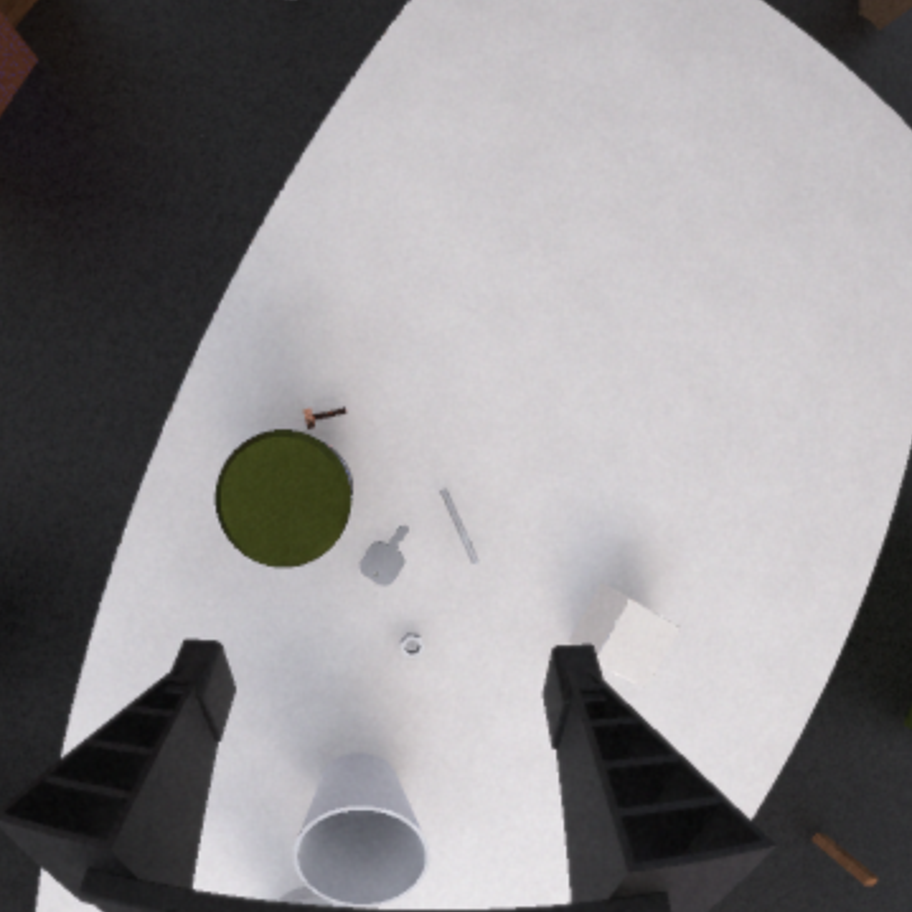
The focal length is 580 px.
**do i go right to grab the bolt at (316,417)?
a) No
b) Yes**
a

**Q: lateral offset of the driver bit at (458,527) from the end effector's fingertips.
a) 33 mm to the left
b) 33 mm to the right**
b

**remaining fingertip advance to the key at (384,560)?
a) 561 mm
b) 237 mm
c) 862 mm
d) 365 mm**
b

**Question for the scene: gripper goes 400 mm ahead in its facing direction — is the can at (283,499) still beyond it?
a) Yes
b) No**
b

**Tell me whether the cup at (362,839) sits left of the fingers.
a) No
b) Yes**
b

**In this picture, the can at (283,499) is left of the gripper or right?
a) left
b) right**
a

**Depth estimate for the driver bit at (458,527), please.
a) 634 mm
b) 964 mm
c) 417 mm**
c

**hmm, the point at (196,522)... left of my hand or right?
a) right
b) left**
b

